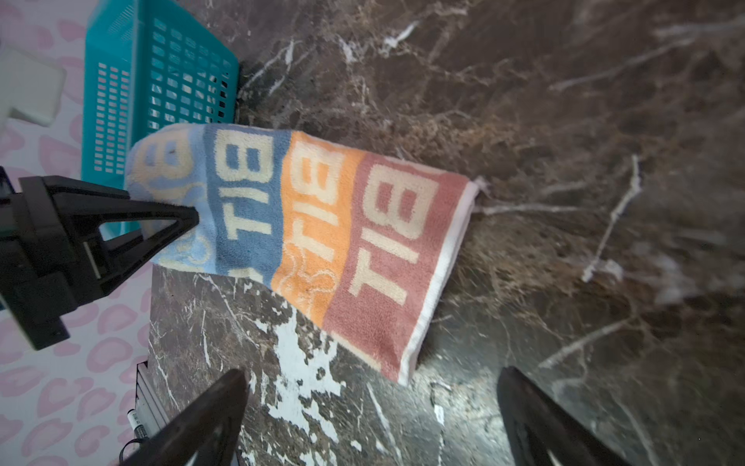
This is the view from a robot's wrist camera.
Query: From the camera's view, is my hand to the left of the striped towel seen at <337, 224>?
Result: nope
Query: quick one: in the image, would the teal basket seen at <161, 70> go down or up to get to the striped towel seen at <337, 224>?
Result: down
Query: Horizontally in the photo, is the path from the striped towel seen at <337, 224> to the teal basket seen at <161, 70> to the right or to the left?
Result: left
